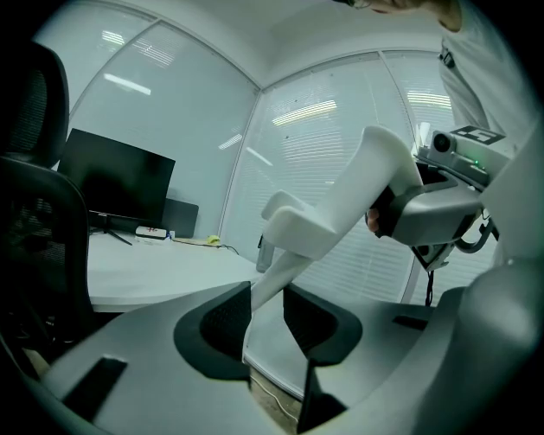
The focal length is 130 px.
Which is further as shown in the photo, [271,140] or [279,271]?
[271,140]

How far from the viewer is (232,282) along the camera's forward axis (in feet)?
1.458

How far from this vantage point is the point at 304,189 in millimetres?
654

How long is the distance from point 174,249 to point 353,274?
0.854 metres

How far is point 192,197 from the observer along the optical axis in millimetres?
843

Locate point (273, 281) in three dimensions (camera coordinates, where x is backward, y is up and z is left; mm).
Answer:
(-77, -40, -1)

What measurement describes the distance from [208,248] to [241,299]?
79.1 centimetres

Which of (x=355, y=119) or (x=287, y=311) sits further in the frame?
(x=355, y=119)

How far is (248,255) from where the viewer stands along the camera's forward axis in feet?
2.688

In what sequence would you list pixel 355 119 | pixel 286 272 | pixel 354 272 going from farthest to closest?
1. pixel 355 119
2. pixel 354 272
3. pixel 286 272

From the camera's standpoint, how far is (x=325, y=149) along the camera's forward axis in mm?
606

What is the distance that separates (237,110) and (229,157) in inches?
18.57

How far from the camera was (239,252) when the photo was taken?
2.882 ft

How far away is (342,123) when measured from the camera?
560 mm

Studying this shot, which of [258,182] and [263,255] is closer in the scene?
[263,255]

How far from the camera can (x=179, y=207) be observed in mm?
736

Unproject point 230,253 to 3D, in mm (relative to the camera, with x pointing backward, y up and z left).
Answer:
(-783, -229, 261)

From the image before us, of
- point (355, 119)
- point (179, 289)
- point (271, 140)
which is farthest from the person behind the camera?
point (271, 140)

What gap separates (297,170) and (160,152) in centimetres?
86.1

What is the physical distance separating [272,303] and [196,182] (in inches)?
37.02

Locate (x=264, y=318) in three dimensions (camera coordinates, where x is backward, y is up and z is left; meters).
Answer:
(-0.664, -0.608, 0.046)

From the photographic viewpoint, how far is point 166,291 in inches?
10.82

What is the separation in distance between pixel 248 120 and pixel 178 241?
3.942 ft
